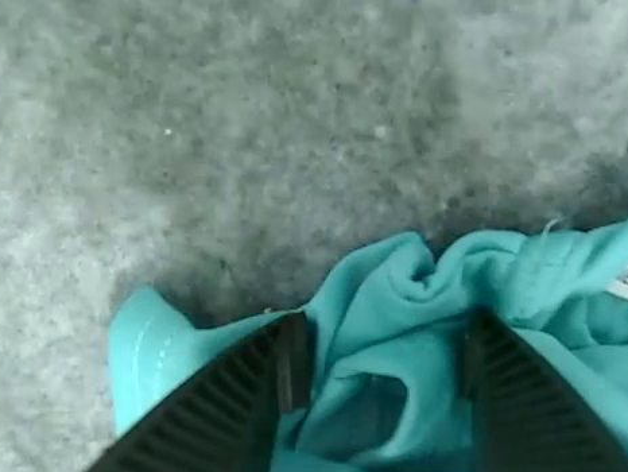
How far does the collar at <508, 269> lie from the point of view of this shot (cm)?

11.5

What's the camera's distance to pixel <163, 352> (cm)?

12.4

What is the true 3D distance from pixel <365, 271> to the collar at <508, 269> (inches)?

1.1

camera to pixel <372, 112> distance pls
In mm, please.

113

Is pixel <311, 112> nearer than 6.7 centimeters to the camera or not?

nope

